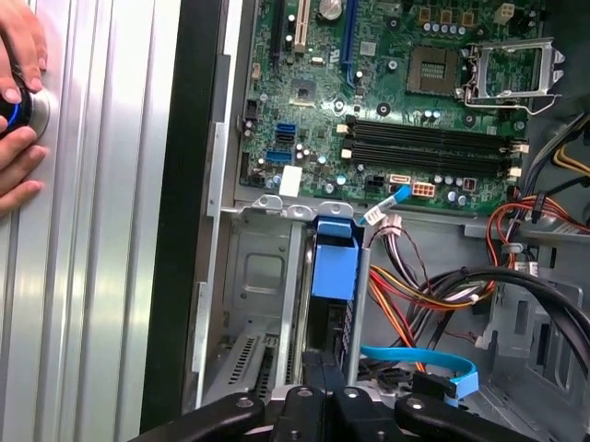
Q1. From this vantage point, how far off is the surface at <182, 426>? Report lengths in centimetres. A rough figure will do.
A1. 9 cm

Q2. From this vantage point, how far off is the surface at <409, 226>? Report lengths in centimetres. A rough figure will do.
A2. 33 cm

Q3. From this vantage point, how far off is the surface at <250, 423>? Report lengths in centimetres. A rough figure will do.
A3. 10 cm

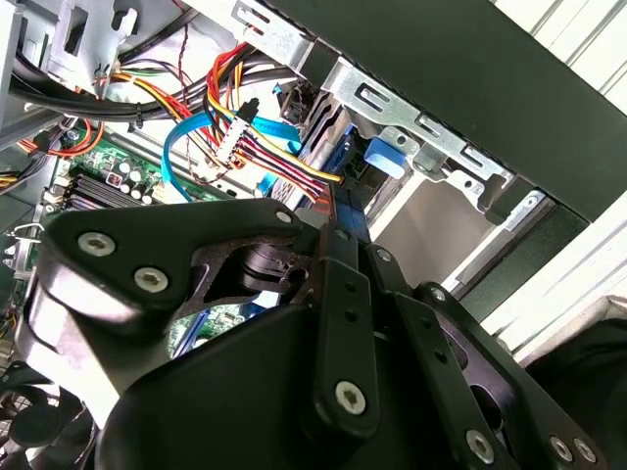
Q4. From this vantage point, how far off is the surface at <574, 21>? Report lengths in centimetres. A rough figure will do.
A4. 27 cm

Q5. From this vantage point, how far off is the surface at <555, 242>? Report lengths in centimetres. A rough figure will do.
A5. 16 cm

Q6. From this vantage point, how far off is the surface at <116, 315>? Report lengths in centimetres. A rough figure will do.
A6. 7 cm

